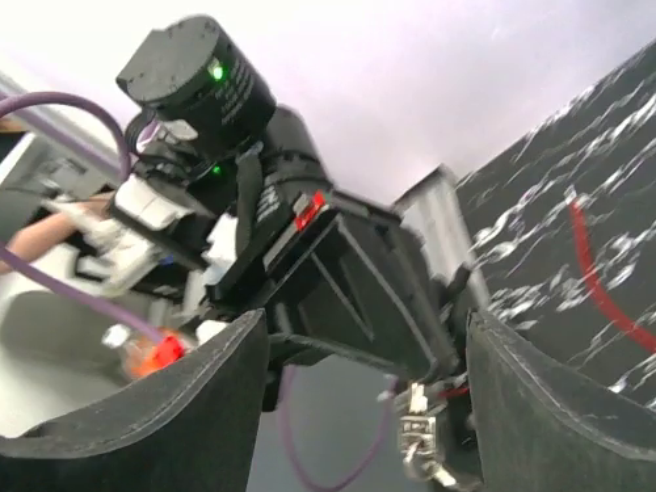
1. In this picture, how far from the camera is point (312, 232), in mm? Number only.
253
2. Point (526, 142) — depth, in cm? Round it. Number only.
72
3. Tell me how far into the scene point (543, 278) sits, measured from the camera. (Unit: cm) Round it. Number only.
59
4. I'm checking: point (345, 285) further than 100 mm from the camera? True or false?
true
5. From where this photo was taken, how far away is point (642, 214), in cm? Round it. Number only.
54
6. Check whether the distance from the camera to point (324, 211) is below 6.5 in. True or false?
false
